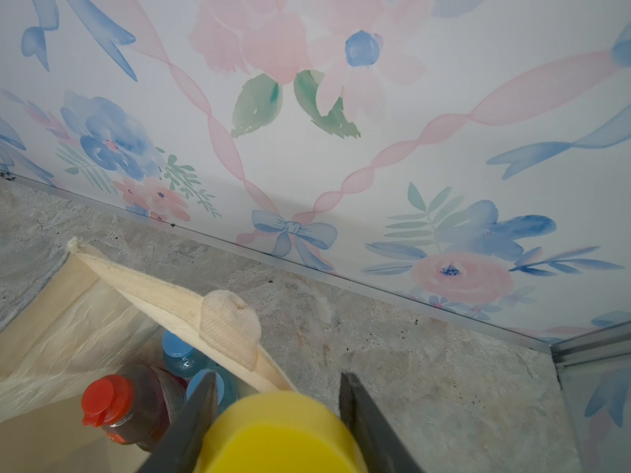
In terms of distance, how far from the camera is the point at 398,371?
42.4 cm

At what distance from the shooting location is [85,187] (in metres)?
0.470

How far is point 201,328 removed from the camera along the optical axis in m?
0.153

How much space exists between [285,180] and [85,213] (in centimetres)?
40.2

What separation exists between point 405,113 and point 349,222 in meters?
0.169

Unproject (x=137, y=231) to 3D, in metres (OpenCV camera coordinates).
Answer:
(-0.334, -0.009, 0.460)

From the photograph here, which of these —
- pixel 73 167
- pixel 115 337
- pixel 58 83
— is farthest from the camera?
pixel 73 167

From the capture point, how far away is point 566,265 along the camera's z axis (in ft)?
1.298

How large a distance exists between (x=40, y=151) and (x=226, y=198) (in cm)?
35.3

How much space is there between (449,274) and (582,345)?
24.6cm

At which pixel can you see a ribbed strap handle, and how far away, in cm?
(228,328), 14.6 cm

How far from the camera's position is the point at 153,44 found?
266mm

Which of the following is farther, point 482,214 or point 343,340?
point 343,340

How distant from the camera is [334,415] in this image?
80 millimetres

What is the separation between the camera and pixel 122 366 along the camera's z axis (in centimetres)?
22.6

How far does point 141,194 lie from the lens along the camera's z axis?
0.453m

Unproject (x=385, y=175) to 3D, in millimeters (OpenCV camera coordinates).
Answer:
(83, -70, 341)

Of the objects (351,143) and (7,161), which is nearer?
(351,143)
